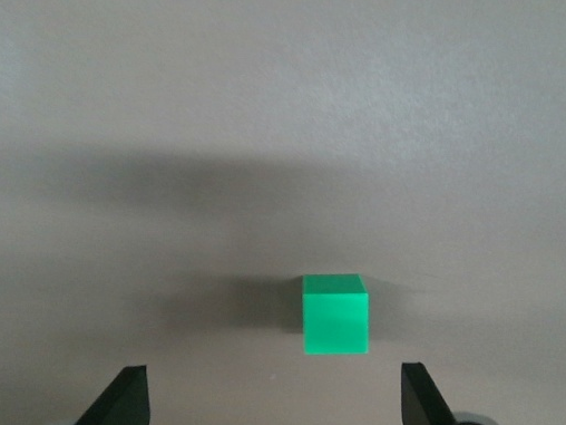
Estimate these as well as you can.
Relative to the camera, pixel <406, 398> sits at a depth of 13.9 centimeters.
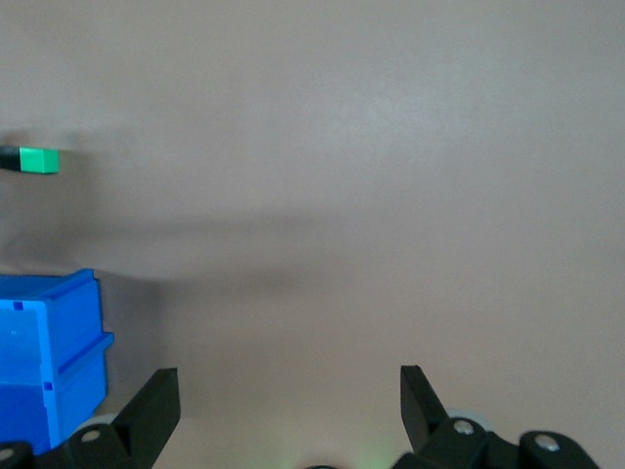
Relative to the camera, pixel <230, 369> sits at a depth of 66.5 centimeters.
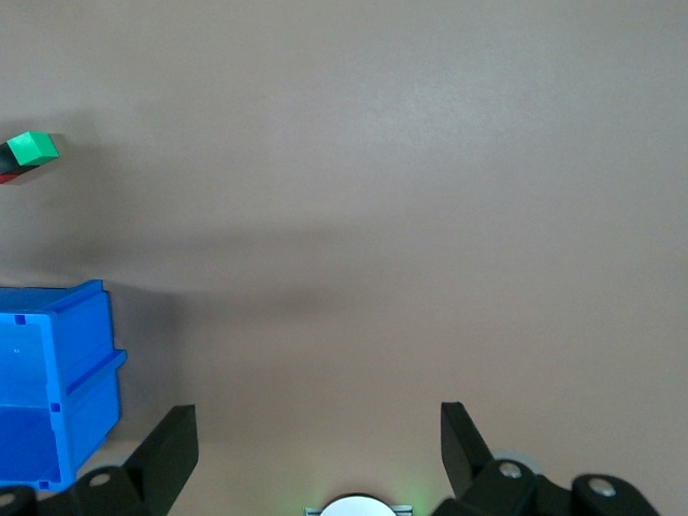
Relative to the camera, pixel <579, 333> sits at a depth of 61.9 centimeters.
